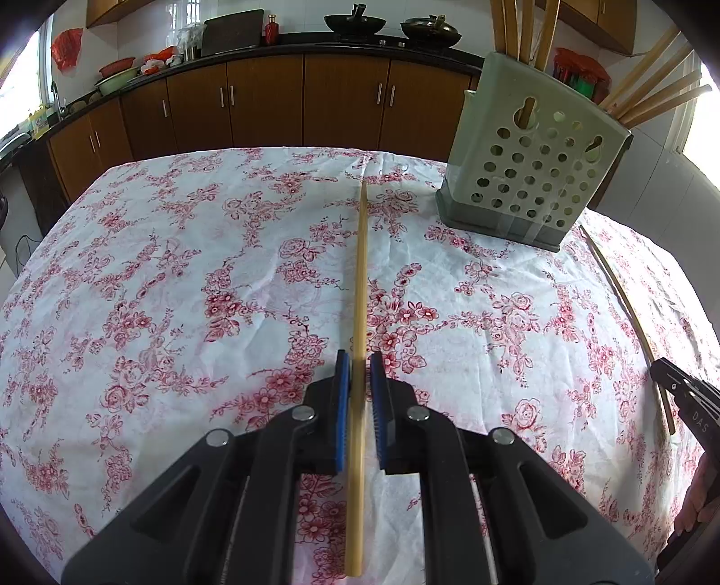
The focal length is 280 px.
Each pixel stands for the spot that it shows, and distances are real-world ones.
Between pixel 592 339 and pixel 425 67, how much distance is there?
1.271m

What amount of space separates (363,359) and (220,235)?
0.136 m

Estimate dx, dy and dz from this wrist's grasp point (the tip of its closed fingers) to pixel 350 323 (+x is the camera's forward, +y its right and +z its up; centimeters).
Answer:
(1.5, -0.4, 1.9)

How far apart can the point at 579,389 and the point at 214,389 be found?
0.693 feet

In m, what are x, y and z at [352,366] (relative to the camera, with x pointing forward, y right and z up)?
(0.126, -0.003, -0.034)

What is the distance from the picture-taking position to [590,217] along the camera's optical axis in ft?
0.971

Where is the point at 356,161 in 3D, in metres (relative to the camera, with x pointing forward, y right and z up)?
(0.271, -0.002, 0.141)

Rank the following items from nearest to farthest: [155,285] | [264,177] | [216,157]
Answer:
1. [155,285]
2. [264,177]
3. [216,157]

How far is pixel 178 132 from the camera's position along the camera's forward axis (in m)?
1.078

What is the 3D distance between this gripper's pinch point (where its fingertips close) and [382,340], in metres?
0.020

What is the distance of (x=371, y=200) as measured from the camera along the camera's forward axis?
223 mm

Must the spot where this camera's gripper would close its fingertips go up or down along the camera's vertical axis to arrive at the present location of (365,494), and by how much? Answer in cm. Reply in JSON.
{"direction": "down", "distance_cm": 4.8}

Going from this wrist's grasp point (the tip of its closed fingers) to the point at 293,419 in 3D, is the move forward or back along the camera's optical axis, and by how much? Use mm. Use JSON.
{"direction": "back", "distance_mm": 58}

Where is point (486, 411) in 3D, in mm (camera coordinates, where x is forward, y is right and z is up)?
(120, 64, -59)

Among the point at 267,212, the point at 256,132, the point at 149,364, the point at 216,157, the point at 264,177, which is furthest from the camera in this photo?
the point at 256,132

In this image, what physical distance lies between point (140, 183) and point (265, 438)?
0.332 metres

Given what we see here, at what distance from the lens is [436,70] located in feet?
2.929

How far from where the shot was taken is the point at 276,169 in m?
0.248

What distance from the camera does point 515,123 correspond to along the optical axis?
5.35 inches

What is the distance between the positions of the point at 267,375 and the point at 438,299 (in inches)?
4.17

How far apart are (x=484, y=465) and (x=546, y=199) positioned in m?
0.207

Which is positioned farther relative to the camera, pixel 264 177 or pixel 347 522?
pixel 264 177

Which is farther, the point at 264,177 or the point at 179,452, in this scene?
the point at 264,177

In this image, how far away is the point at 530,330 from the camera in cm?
15.3

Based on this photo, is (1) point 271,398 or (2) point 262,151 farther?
(2) point 262,151

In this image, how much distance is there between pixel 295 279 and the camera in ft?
0.528

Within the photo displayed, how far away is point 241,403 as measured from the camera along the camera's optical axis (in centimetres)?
11.2
